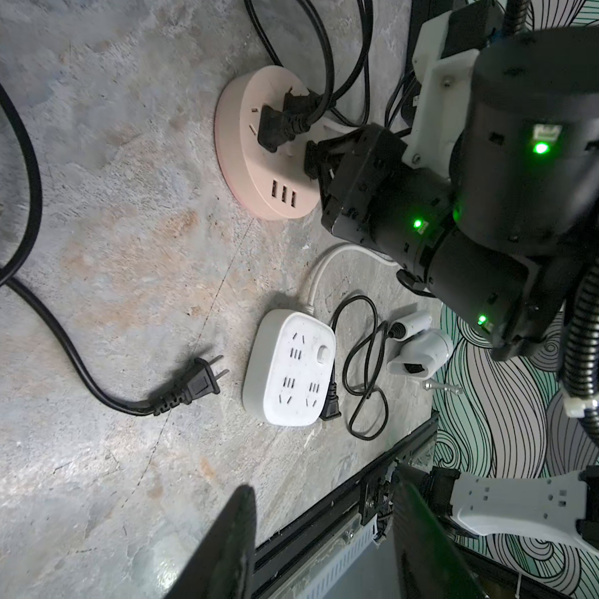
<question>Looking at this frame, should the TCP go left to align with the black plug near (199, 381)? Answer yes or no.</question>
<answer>yes</answer>
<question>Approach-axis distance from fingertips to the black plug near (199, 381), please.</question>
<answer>Still 13.2 cm.</answer>
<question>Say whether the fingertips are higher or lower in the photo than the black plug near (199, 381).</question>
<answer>The fingertips are lower in the photo.</answer>
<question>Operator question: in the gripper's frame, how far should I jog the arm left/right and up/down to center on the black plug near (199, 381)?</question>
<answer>It's 9.1 cm to the left and 6.8 cm down in the gripper's frame.</answer>
